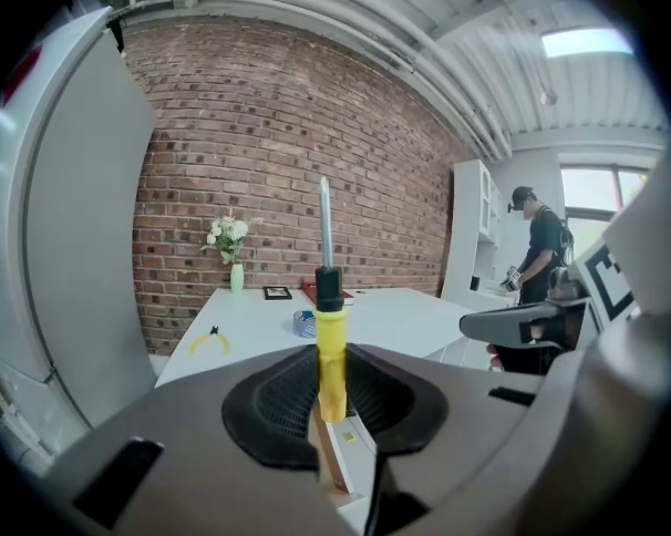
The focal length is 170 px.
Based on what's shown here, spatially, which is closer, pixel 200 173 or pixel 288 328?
pixel 288 328

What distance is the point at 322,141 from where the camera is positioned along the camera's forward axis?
29.59 inches

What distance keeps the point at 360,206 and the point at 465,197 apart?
110.0cm

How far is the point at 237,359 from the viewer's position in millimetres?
280

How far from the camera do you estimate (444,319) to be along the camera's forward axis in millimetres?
630

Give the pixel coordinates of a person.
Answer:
(537, 248)

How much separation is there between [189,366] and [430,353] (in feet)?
1.788

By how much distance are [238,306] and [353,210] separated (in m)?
0.741

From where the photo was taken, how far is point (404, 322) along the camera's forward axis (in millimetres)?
573

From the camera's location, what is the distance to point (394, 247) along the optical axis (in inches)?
43.69

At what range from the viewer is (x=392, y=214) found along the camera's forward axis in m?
1.053

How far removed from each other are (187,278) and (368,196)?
1023 mm

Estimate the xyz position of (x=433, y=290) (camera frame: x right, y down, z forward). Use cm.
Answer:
(94.0, 21.8, 147.0)

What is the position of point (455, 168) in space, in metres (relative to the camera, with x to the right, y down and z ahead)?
(1.154, -0.951, 1.269)

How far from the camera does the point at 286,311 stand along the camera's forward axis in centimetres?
54.8

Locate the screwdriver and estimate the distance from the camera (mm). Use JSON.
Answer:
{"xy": [329, 346], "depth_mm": 99}

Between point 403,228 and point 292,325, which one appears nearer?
point 292,325

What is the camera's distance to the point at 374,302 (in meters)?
0.781
